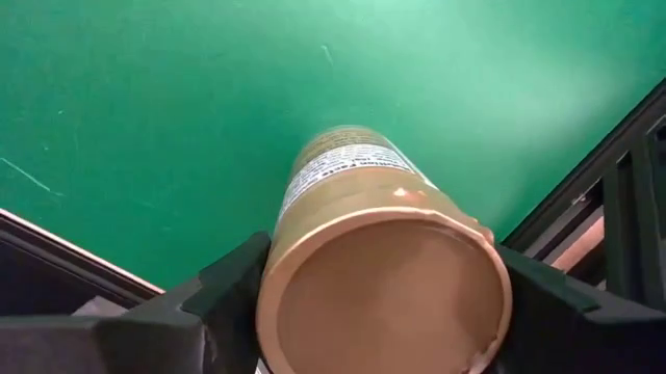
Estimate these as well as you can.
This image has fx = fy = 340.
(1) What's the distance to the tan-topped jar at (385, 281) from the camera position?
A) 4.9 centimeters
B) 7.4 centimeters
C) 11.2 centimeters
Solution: B)
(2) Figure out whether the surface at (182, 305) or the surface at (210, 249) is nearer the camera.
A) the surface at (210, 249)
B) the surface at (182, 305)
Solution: B)
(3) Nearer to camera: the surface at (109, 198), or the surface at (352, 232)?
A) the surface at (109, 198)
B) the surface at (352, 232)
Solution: B)
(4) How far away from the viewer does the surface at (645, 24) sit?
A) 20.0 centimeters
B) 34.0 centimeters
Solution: A)
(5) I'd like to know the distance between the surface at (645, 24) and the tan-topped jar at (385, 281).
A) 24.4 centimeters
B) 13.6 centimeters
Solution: A)
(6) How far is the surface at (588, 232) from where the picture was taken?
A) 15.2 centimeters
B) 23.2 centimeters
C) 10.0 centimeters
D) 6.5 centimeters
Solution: B)
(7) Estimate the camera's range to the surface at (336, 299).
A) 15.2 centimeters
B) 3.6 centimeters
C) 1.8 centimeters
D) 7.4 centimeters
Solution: D)
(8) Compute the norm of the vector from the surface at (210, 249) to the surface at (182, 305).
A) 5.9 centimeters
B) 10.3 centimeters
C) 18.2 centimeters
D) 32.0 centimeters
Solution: C)
